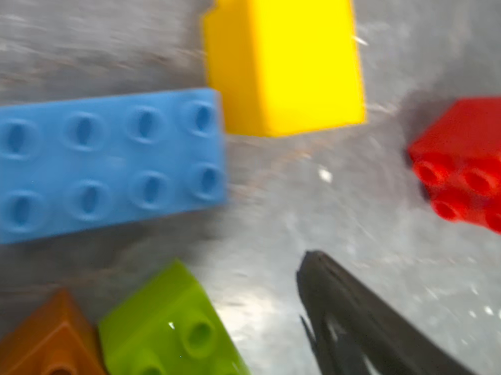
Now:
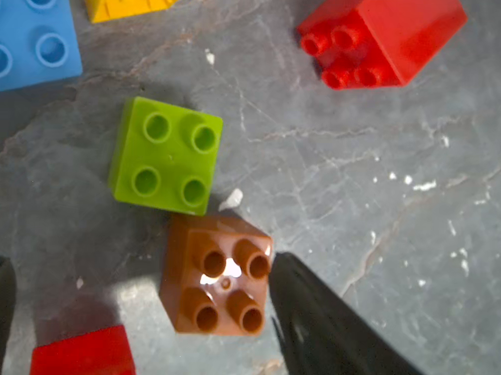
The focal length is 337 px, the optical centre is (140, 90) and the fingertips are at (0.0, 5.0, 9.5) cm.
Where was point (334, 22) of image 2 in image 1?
[463, 160]
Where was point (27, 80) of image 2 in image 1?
[175, 209]
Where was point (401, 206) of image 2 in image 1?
[496, 345]
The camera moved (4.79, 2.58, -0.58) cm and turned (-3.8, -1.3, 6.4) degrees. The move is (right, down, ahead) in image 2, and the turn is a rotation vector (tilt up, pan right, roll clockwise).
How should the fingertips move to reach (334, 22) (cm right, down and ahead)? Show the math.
Match in image 1: (463, 160)
Lens distortion: small
Without the rotation = (463, 160) rotated by (3.8, 1.3, -6.4) degrees = (480, 101)
Parallax in x = 480 - 334 = 146 px
Pixels from centre = 480 - 140 = 340 px
Depth = (focal length * move right - pixels from centre * move ahead) / parallax = (337 * 4.79 - 340 * (-0.58)) / 146 = (1614.23 - (-197.2)) / 146 = 1811.43 / 146 = 12.4 cm
Right of the camera: about 7.2 cm
Down from the camera: about -2.3 cm
Offset = (right, down, depth) - fingertips = (7.2, -2.3, 12.4) - (0.0, 5.0, 9.5) = (7.2, -7.3, 2.9) cm
Would the fingertips close on that exact spot? no
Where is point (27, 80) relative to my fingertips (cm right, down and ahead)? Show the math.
Match in image 1: (175, 209)
Lens distortion: small
Without the rotation = (175, 209) rotated by (3.8, 1.3, -6.4) degrees = (194, 180)
Parallax in x = 194 - 27 = 167 px
Pixels from centre = 194 - 140 = 54 px
Depth = (focal length * move right - pixels from centre * move ahead) / parallax = (337 * 4.79 - 54 * (-0.58)) / 167 = (1614.23 - (-31.32)) / 167 = 1645.55 / 167 = 9.9 cm
Right of the camera = (x - centre x) * depth / focal length = (27 - 140) * 9.9 / 337 = -3.3 cm
Down from the camera = (y - centre y) * depth / focal length = (80 - 90) * 9.9 / 337 = -0.3 cm
Offset = (right, down, depth) - fingertips = (-3.3, -0.3, 9.9) - (0.0, 5.0, 9.5) = (-3.3, -5.3, 0.4) cm
Would the fingertips close on that exact spot? no
